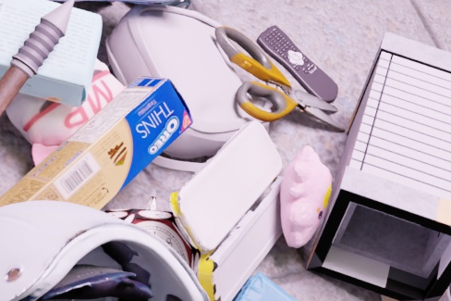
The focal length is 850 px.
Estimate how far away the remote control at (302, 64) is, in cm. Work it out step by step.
Edge pixels: (263, 31), (335, 100)
Physical size across the line of sight ≈ 12.5 cm
Apparent size = √((335 − 263)² + (100 − 31)²) = 100 px
Distance = focal length × physical size ÷ apparent size = 850 × 12.5 ÷ 100 = 106.2 cm
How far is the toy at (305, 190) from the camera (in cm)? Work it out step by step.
Edge pixels: (315, 151), (289, 246)
Physical size across the line of sight ≈ 10.2 cm
Apparent size = √((315 − 289)² + (246 − 151)²) = 98 px
Distance = focal length × physical size ÷ apparent size = 850 × 10.2 ÷ 98 = 88.5 cm
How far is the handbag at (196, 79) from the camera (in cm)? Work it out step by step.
Edge pixels: (133, 6), (205, 162)
Physical size across the line of sight ≈ 19.1 cm
Apparent size = √((205 − 133)² + (162 − 6)²) = 172 px
Distance = focal length × physical size ÷ apparent size = 850 × 19.1 ÷ 172 = 94.4 cm
